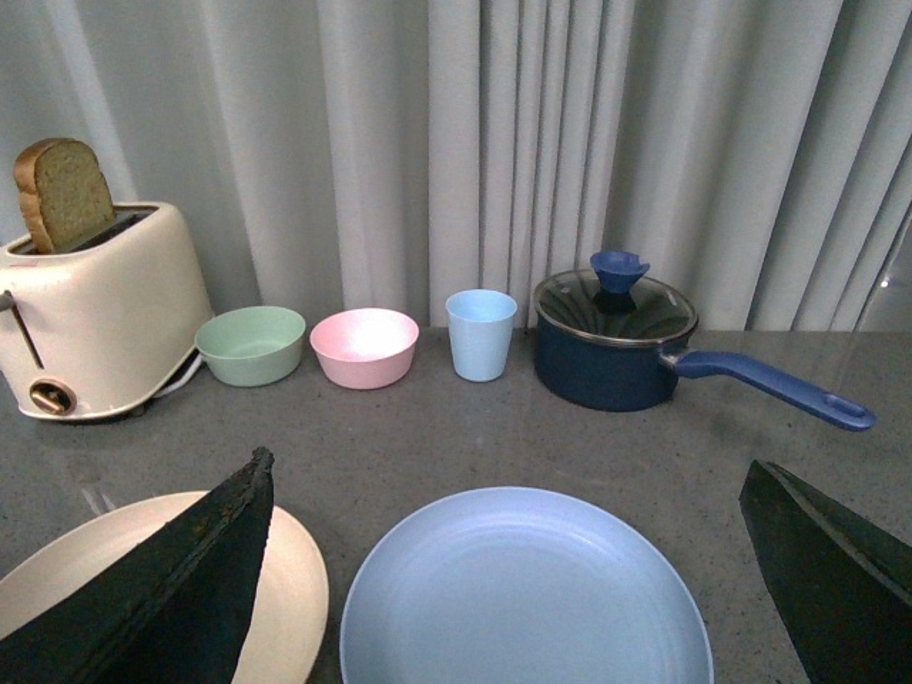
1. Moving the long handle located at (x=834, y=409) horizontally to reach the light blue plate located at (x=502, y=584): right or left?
left
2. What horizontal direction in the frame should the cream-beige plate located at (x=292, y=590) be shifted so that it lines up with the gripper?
right
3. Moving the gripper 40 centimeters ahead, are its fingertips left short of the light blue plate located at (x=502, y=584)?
no
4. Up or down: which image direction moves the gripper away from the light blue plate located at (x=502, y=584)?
up
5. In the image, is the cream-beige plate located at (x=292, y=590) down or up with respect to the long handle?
down
